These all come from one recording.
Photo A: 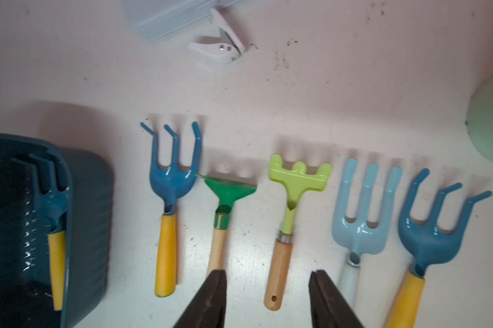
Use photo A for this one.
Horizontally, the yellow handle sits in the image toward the right.
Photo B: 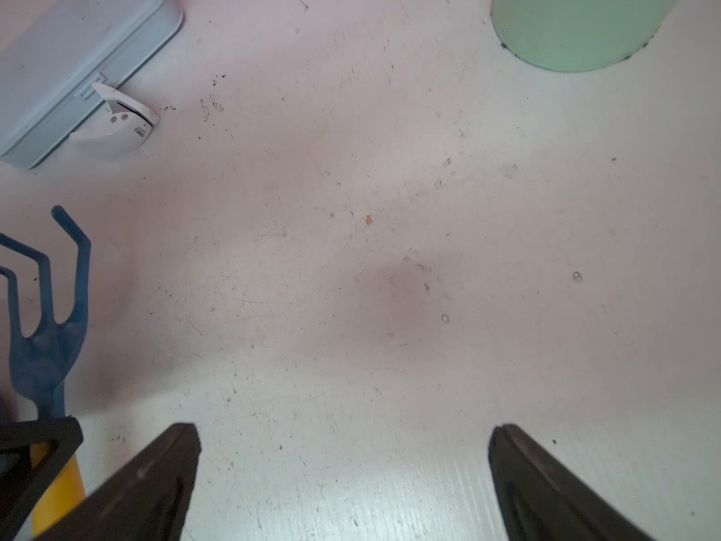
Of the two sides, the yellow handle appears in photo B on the left.
